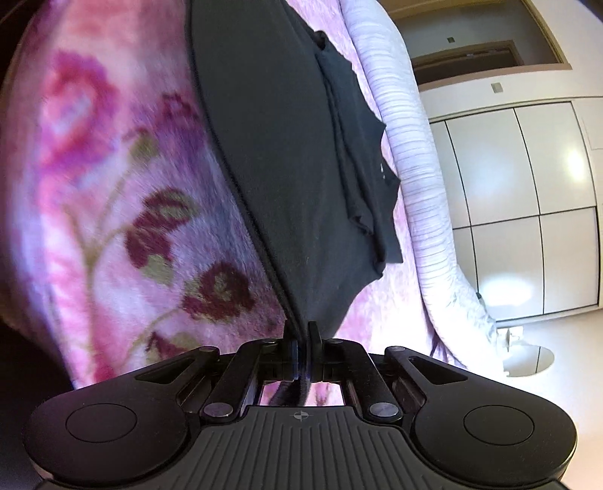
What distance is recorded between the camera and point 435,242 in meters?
0.674

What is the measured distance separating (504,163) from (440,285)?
1.376 metres

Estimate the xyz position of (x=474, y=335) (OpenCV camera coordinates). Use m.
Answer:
(0.506, 0.217, 0.674)

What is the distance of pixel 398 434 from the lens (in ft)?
0.158

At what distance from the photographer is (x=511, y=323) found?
60.90 inches

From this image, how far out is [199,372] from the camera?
0.247ft

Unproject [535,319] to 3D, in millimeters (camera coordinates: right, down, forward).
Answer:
(1692, 427, 1440)

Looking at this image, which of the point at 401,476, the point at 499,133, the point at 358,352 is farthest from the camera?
the point at 499,133

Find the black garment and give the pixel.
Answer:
(271, 151)

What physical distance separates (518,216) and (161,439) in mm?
2021

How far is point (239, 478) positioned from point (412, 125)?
796 mm

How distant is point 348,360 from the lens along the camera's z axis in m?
0.084

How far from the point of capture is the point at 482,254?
5.227 ft

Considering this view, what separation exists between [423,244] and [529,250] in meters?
1.396

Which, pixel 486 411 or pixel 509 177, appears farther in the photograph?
pixel 509 177

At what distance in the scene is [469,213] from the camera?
1597mm

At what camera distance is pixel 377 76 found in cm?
64.6

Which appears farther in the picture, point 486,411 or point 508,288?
point 508,288
